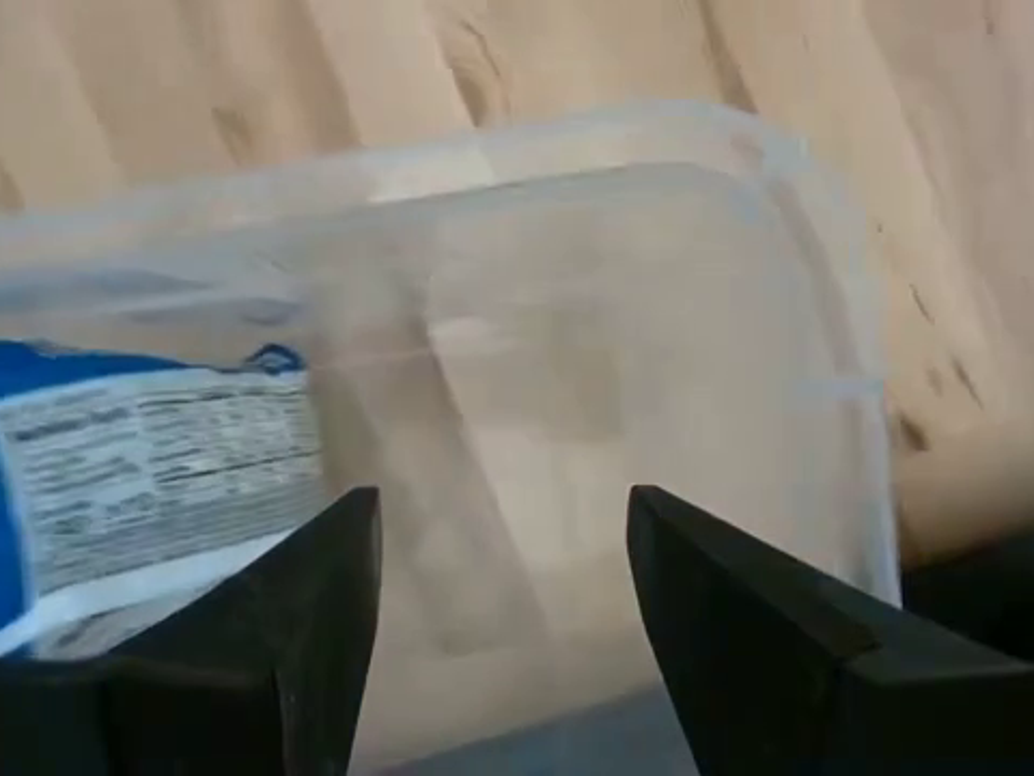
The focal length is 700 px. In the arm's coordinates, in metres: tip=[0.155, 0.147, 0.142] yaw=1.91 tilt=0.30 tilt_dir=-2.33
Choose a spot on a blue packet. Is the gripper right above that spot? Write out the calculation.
Blue packet: at (130, 466)
Spot straight below the gripper: (532, 399)
Error right in the picture ≈ -0.098 m
Error up in the picture ≈ -0.007 m
Picture right, in the arm's axes = (cos(yaw), sin(yaw)) = (cos(1.91), sin(1.91)) = (-0.333, 0.943)
Picture up, in the arm's axes = (-sin(yaw), cos(yaw)) = (-0.943, -0.333)
Move = error right × picture right + error up × picture up = -0.098 × (-0.333, 0.943) + (-0.007) × (-0.943, -0.333) = (0.039, -0.090) m
Target = tip + move = (0.155, 0.147) + (0.039, -0.090) = (0.194, 0.057) m
Length of the move = √(0.039² + (-0.090)²) = 0.098 m
Lined up (within 0.02 m)? 0.098 ≥ 0.02, so no
